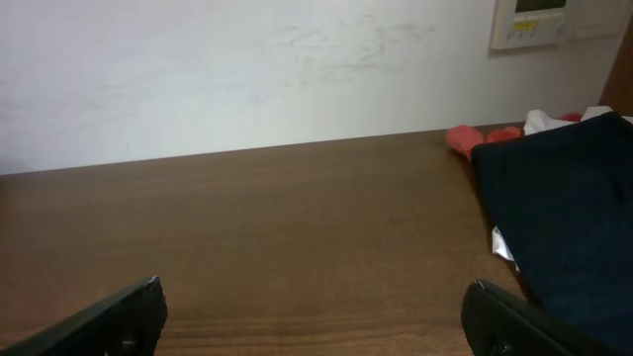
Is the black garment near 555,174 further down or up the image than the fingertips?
The black garment near 555,174 is further up in the image.
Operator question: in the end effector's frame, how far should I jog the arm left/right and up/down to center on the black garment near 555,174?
It's 11.6 in to the right and 3.4 in down in the gripper's frame.
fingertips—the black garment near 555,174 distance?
Looks like 16.5 in.
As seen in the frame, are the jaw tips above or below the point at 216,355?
In the frame, the jaw tips are above the point at 216,355.
